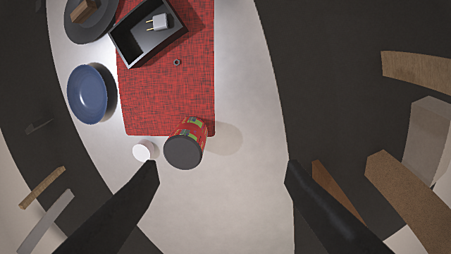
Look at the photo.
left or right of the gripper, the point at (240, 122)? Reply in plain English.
From the hand's current position, the point at (240, 122) is to the right.
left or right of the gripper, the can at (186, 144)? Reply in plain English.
From the hand's current position, the can at (186, 144) is to the left.
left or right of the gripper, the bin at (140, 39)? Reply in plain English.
From the hand's current position, the bin at (140, 39) is to the left.
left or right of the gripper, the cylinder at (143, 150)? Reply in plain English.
From the hand's current position, the cylinder at (143, 150) is to the left.
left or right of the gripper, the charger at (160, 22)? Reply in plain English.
From the hand's current position, the charger at (160, 22) is to the left.
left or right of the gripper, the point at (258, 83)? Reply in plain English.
From the hand's current position, the point at (258, 83) is to the right.
